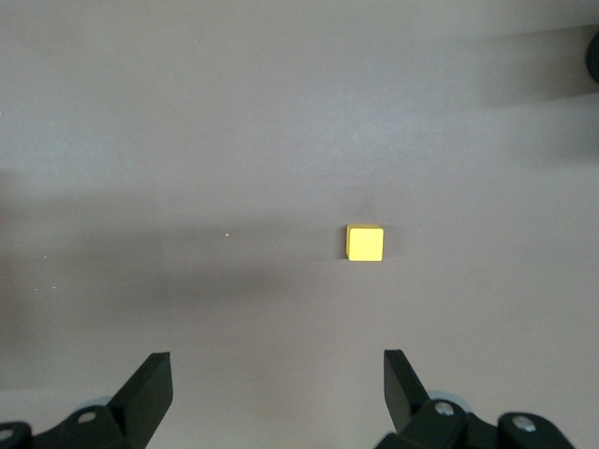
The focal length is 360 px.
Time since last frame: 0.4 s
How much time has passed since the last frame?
0.4 s
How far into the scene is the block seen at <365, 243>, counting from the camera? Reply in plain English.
Approximately 549 millimeters.
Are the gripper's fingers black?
Yes, they are black.
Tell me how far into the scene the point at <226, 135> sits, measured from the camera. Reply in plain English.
Close to 569 millimeters.
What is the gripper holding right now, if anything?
Nothing, it is empty.
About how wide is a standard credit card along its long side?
About 8.6 cm
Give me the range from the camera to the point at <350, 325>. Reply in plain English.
I'd estimate 615 millimeters.
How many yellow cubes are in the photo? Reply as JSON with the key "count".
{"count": 1}
